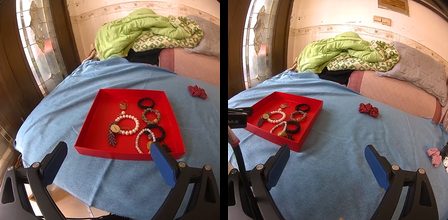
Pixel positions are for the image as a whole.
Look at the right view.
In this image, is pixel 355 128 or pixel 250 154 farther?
pixel 355 128

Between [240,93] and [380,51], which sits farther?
[380,51]

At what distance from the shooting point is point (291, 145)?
0.686 feet

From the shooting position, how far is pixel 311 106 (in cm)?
41.4

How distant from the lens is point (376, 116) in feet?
1.390

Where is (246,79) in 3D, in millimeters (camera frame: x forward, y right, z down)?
(683, -877, -323)

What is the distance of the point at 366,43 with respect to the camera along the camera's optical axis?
0.688 m

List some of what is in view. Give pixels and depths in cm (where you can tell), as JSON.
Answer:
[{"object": "green quilt", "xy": [338, 51], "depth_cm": 74.0}, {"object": "dark red scrunchie", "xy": [369, 109], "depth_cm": 43.1}, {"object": "red checked scrunchie", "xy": [434, 156]}, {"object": "red tray", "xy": [312, 122], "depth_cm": 30.3}]

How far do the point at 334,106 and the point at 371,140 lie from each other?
0.222 m

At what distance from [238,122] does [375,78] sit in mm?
728

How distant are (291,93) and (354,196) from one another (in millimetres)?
487

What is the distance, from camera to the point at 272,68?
3.144 ft

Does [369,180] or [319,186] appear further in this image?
[369,180]

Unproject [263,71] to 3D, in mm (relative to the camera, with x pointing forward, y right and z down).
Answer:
(855, -791, -443)

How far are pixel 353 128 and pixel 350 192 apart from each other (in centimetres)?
21.8

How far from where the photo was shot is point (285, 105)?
37.3 centimetres

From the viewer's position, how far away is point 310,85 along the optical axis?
62.0 centimetres

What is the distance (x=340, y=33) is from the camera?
0.834 metres
